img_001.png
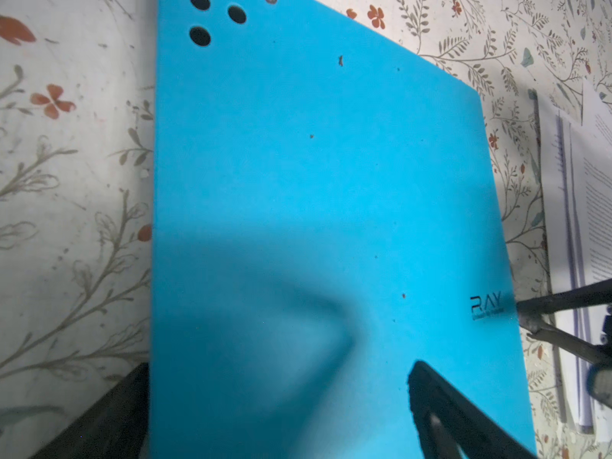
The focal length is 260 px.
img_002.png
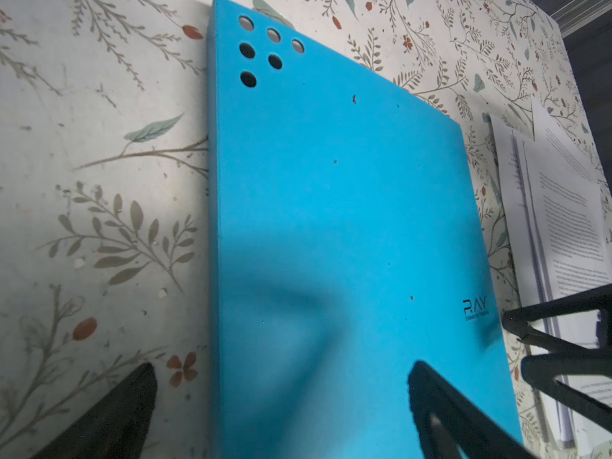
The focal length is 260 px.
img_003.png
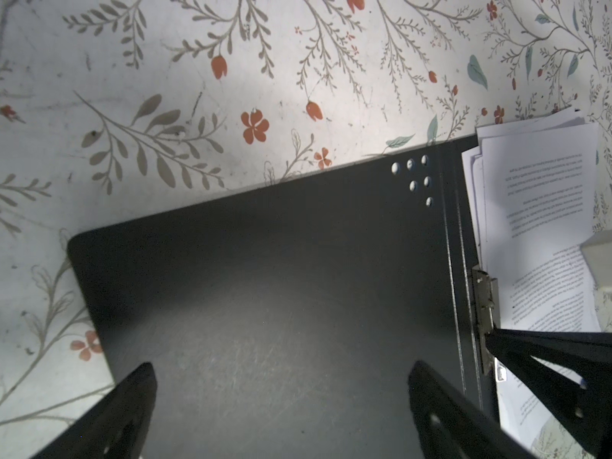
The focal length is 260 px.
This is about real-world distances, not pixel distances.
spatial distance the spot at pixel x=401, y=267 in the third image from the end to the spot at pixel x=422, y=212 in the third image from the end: 3.7 cm.
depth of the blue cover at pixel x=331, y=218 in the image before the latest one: 13.0 cm.
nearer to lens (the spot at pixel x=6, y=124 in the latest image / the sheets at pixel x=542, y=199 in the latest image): The spot at pixel x=6, y=124 in the latest image.
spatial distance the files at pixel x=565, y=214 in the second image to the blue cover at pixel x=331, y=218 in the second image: 39.2 cm.
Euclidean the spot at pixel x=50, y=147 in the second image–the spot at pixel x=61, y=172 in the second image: 1.0 cm.
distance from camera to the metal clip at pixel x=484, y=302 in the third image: 24.6 cm.
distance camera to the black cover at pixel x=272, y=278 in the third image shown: 14.5 cm.
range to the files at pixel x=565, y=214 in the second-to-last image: 36.2 cm.
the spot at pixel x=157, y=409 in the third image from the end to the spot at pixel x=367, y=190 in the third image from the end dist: 11.9 cm.
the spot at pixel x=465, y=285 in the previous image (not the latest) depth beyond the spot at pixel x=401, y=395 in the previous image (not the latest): 5.8 cm.
